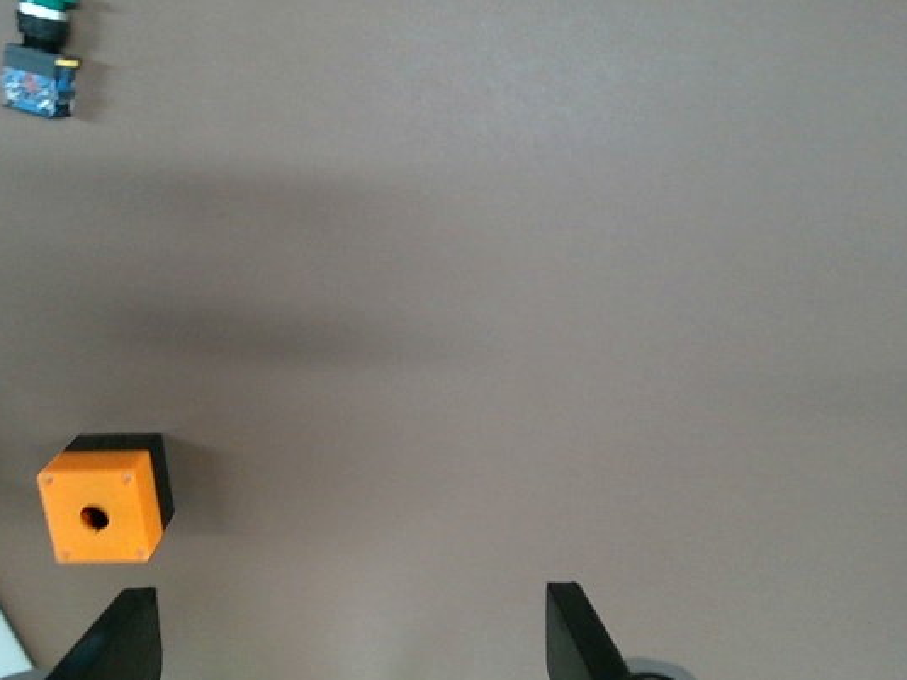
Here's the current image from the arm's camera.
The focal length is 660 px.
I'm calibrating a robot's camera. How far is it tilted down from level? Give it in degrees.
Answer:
71
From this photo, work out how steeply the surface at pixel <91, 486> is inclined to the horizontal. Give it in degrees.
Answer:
2
